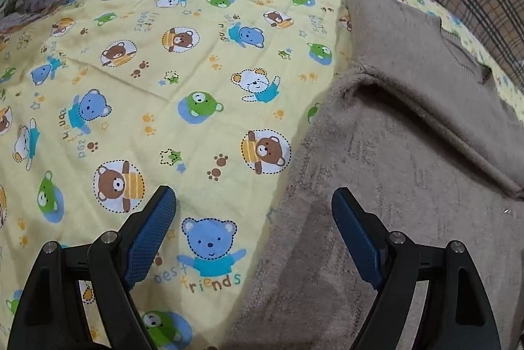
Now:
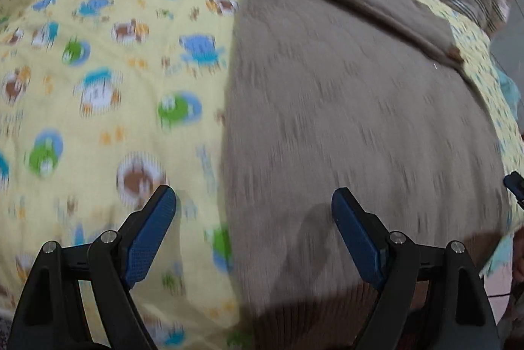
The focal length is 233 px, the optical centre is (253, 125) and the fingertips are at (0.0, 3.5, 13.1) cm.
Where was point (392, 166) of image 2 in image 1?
out of view
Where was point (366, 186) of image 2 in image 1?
out of view
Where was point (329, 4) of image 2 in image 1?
[416, 136]
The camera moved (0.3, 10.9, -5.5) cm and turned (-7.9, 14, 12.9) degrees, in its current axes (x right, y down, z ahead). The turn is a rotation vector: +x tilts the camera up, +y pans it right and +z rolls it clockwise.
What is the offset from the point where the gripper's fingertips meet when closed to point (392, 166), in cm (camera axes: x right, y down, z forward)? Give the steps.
Match in image 1: out of view, so can't triangulate
Depth by eye: about 15.0 cm
Right of the camera: about 10.4 cm
Down from the camera: about 3.1 cm
From the fingertips = (right, down, depth) - fingertips = (10.4, 3.1, 15.0) - (0.0, 3.5, 13.1) = (10.4, -0.4, 1.9) cm
Would closing now pinch that exact spot? no
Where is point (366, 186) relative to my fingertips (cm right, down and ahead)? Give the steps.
Match in image 1: out of view, so can't triangulate
Depth by eye: about 13.8 cm
Right of the camera: about 7.5 cm
Down from the camera: about 4.0 cm
From the fingertips = (right, down, depth) - fingertips = (7.5, 4.0, 13.8) - (0.0, 3.5, 13.1) = (7.5, 0.5, 0.7) cm
Would closing now pinch that exact spot? no
